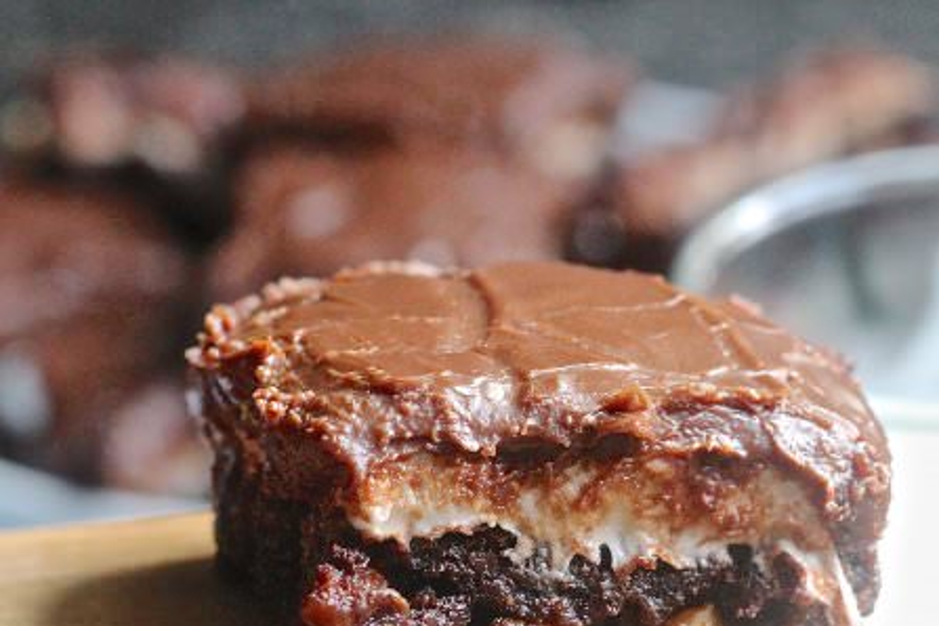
(1) Which of the blurred brownie in background at 454,99 and the brownie square at 538,477 is the camera farther from?
[a] the brownie square
[b] the blurred brownie in background
Solution: [b]
